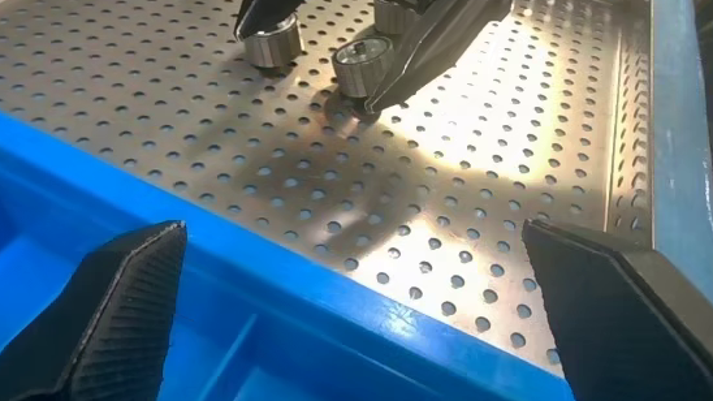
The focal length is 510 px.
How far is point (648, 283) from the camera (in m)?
0.069
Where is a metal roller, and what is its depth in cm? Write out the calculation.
Pixel: (269, 48)
Edge pixels: (248, 60), (299, 34)
Size in the image = √((299 - 248)² + (60 - 34)²) = 57 px
Physical size ≈ 3.5 cm
Depth = focal length · physical size / size in the image = 510 · 3.5 / 57 = 31.3 cm
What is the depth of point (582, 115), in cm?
32.0
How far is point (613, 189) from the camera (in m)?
0.270
